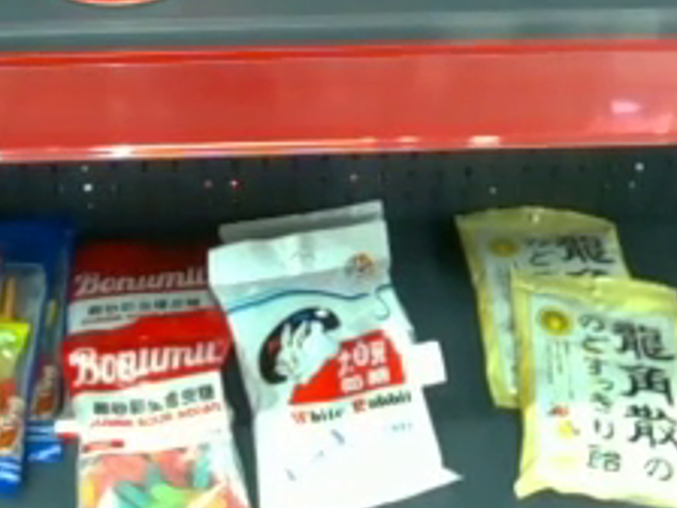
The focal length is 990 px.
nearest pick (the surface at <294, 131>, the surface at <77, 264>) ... The surface at <294, 131>
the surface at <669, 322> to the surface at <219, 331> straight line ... 36.1 cm
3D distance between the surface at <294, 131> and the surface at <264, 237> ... 43.4 cm
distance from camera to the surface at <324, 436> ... 72.1 cm
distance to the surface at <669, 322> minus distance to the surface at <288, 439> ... 11.4 cm
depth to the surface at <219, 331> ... 74.7 cm
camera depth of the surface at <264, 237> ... 80.9 cm
